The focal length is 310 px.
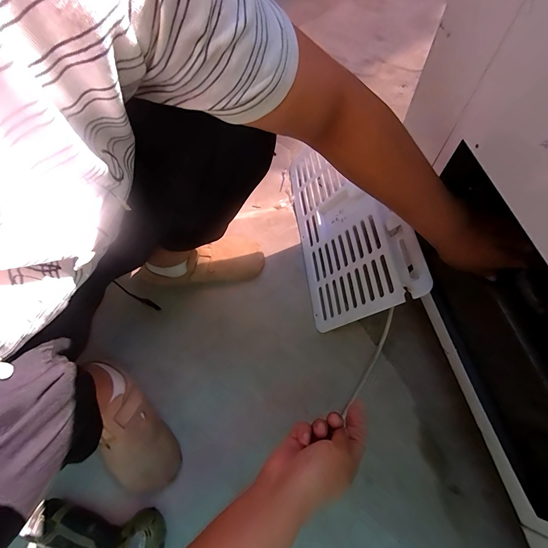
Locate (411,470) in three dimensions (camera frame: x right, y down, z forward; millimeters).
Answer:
(212, 304, 472)

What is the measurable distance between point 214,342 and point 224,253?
0.176 metres

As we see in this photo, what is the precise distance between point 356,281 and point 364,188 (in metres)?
0.210

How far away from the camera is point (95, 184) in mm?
212

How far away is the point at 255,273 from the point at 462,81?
445 millimetres

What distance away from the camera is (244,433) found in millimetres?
531

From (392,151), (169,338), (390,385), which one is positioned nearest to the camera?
(392,151)

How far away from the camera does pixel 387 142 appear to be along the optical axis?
0.321 meters

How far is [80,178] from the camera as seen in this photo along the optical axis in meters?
0.201

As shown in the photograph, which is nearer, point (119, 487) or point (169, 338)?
point (119, 487)

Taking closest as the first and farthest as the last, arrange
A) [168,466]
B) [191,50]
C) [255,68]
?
[191,50]
[255,68]
[168,466]

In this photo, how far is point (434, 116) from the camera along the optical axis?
412mm

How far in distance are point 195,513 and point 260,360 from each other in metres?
0.254

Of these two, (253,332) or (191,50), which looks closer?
(191,50)

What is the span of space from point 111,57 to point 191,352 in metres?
0.510

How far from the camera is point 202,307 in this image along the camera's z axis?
61.9 cm

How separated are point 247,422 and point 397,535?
0.888 ft

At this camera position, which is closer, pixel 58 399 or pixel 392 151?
pixel 58 399

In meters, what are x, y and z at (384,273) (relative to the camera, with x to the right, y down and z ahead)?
(0.178, -0.001, 0.493)

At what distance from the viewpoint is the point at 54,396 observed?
221mm

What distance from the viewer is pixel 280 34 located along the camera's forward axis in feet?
0.717

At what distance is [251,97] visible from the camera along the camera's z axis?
0.741 feet

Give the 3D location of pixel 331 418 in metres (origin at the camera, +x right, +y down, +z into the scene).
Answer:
(0.063, 0.159, 0.335)
